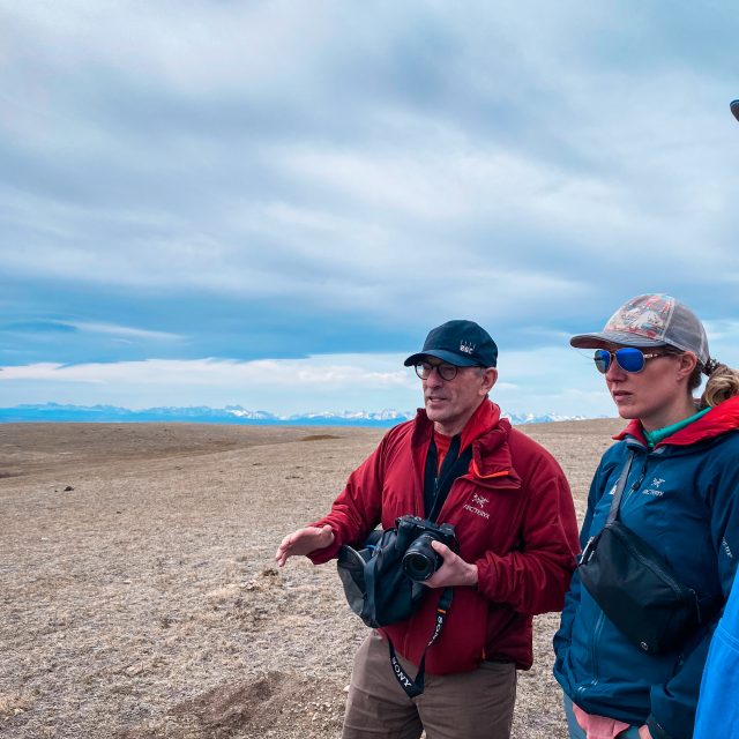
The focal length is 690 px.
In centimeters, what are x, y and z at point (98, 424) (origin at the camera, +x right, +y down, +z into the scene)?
(-2481, 502, 6294)

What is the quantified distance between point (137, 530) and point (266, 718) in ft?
25.0

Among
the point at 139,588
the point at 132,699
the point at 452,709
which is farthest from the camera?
the point at 139,588

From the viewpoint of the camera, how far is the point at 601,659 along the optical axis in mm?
2506

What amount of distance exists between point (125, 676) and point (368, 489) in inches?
145

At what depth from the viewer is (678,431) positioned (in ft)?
8.17

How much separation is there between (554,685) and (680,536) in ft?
13.4

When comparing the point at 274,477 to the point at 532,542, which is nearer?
the point at 532,542

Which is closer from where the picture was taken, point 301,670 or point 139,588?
point 301,670

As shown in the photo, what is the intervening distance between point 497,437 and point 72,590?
23.5 ft

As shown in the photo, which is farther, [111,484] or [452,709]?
[111,484]

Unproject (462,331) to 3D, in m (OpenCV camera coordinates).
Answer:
(0.46, -0.18, 3.37)

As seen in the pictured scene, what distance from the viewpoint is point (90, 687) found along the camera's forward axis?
18.7 feet

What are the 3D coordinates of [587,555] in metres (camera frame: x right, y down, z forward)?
(0.85, 0.72, 2.67)

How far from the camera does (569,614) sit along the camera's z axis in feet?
9.36

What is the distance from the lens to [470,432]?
331cm

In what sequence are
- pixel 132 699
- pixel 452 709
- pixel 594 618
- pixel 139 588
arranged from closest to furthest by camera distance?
pixel 594 618 → pixel 452 709 → pixel 132 699 → pixel 139 588

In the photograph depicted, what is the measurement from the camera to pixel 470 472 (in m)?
3.14

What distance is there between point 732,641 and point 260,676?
5007 mm

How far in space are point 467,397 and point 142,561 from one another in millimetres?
7911

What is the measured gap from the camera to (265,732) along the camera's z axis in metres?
4.96

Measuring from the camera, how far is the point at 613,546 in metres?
2.45

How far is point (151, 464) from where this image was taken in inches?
977
